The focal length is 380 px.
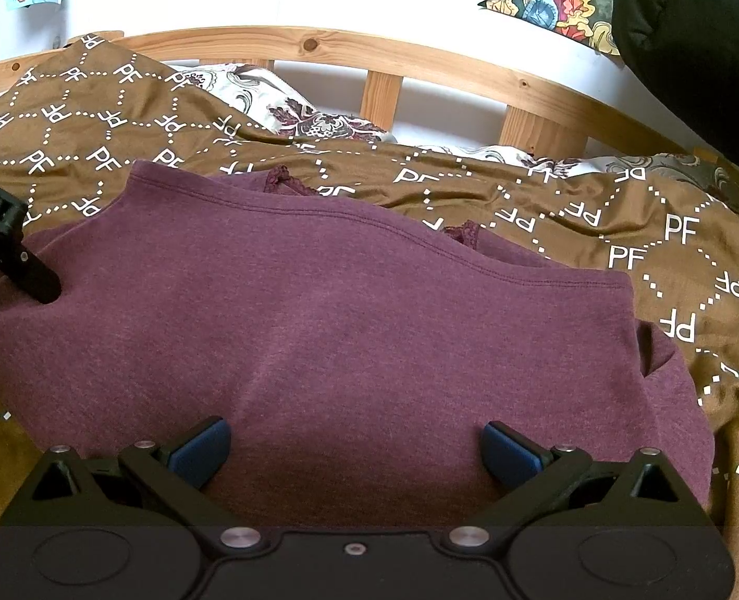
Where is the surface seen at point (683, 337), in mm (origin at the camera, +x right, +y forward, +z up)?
(225, 211, -21)

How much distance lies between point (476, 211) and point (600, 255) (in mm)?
112

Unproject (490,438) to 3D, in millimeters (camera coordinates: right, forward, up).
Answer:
(42, 125, -48)

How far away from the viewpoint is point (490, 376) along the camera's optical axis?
0.17 meters

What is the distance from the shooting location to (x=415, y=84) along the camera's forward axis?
1.550 ft

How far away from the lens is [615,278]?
23.2cm

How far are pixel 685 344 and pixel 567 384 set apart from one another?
0.448 feet

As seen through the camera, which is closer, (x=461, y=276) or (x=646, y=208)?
(x=461, y=276)

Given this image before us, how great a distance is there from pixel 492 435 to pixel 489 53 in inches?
21.58

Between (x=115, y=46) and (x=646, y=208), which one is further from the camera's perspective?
(x=115, y=46)

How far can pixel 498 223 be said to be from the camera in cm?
29.9

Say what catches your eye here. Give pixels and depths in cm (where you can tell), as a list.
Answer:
- brown bedspread [664,243]: 26.4 cm
- dark cloth [690,50]
- wooden bed rail [383,61]: 45.0 cm
- maroon garment [352,305]: 17.9 cm
- floral sheet [310,118]: 47.2 cm

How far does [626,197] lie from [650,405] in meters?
0.22

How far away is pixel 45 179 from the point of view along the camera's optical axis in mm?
268

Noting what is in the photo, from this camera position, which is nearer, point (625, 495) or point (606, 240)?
point (625, 495)

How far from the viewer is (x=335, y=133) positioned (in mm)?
460

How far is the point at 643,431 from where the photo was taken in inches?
5.32

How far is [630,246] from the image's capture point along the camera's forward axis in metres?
0.27
